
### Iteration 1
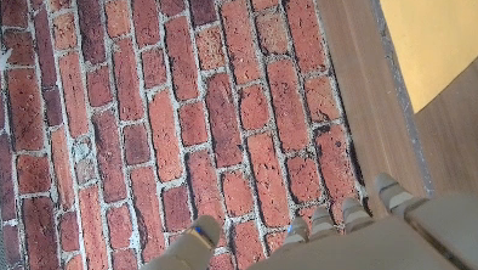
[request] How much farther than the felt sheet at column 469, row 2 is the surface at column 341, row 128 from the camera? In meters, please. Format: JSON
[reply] {"value_m": 0.369}
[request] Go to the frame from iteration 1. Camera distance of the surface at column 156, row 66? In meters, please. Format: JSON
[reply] {"value_m": 0.646}

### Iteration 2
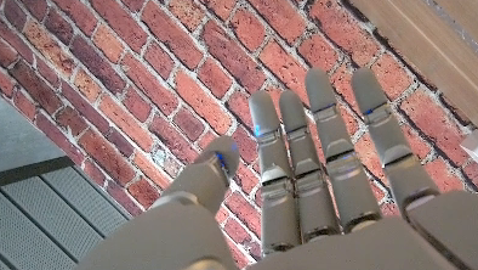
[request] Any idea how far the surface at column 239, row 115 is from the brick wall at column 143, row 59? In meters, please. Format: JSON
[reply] {"value_m": 0.282}
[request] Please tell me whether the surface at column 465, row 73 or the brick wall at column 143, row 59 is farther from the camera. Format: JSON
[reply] {"value": "brick wall at column 143, row 59"}

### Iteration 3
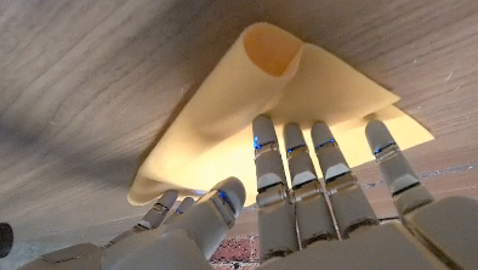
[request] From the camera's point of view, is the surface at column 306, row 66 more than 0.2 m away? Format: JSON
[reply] {"value": false}
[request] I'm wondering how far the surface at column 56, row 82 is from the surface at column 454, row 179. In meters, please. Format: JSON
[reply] {"value_m": 0.352}
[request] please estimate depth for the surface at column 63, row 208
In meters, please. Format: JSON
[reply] {"value_m": 0.356}
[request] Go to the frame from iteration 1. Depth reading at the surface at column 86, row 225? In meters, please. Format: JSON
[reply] {"value_m": 0.629}
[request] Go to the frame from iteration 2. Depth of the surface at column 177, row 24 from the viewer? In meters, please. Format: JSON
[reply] {"value_m": 0.714}
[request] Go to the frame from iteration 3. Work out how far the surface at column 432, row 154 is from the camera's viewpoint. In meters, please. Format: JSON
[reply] {"value_m": 0.209}
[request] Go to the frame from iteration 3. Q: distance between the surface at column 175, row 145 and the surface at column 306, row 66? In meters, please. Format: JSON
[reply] {"value_m": 0.108}
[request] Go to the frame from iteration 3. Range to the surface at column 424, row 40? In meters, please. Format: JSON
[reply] {"value_m": 0.111}
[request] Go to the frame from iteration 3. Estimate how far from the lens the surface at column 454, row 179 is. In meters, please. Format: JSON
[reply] {"value_m": 0.266}
